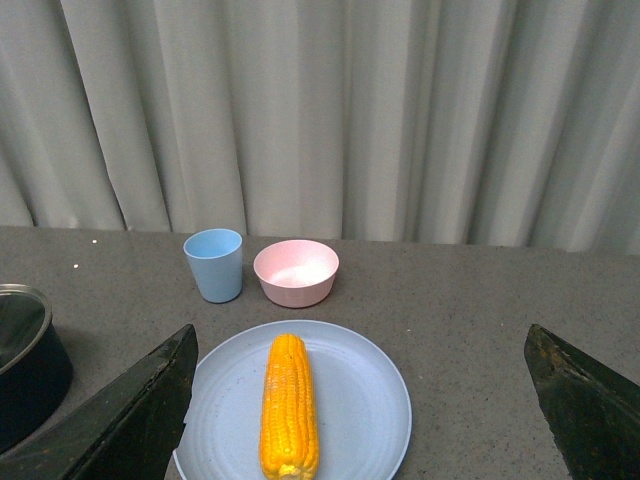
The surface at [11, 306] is 73 millimeters above the work surface.
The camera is 352 millimeters above the work surface.
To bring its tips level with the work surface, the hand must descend 282 millimeters.
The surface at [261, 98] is 239 millimeters above the work surface.
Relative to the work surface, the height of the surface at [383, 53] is 301 millimeters.
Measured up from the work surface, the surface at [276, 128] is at 196 millimeters.
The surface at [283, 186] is 100 millimeters above the work surface.
